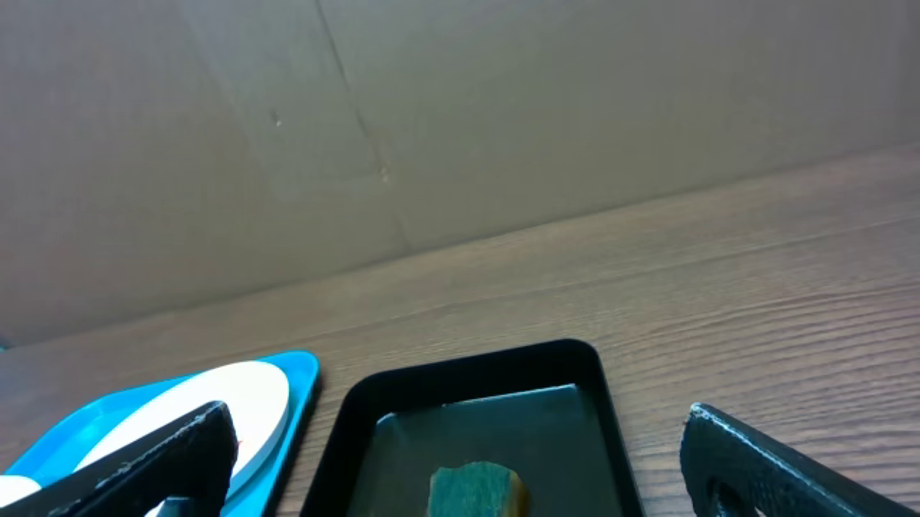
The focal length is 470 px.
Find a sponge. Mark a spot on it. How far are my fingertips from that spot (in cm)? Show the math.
Where the fingertips would meet: at (454, 427), depth ≈ 9.5 cm
Sponge: at (475, 493), depth ≈ 25.5 cm
Ahead = object depth - fingertip depth = 25.5 - 9.5 = 16.0 cm
Right of the fingertips ≈ 1.1 cm
Down from the fingertips ≈ 9.5 cm
Distance = √(ahead² + right² + down²) = √(16.0² + 1.1² + 9.5²) = 18.6 cm
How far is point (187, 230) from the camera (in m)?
0.664
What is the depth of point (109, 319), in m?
0.760
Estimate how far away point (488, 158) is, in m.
0.585
